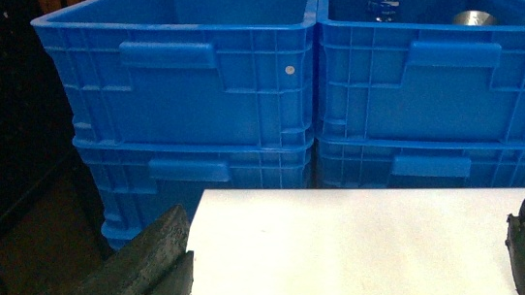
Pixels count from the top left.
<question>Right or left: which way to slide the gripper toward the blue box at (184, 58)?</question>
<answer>left</answer>
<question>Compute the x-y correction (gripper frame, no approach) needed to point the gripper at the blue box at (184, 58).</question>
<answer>left by 5.8 in, then down by 3.0 in</answer>
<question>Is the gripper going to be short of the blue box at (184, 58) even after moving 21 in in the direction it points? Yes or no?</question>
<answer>no</answer>
